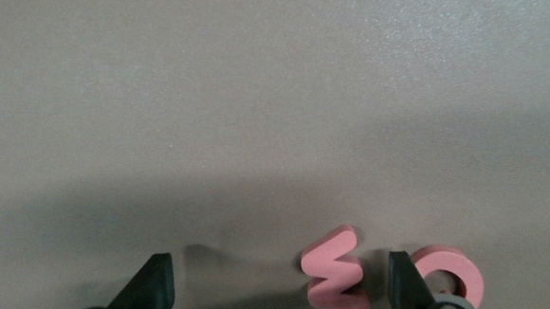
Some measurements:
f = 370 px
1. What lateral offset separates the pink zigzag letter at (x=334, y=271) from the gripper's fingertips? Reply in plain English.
I need to move sideways to line up with the pink zigzag letter at (x=334, y=271), and the move is 2.3 cm right.
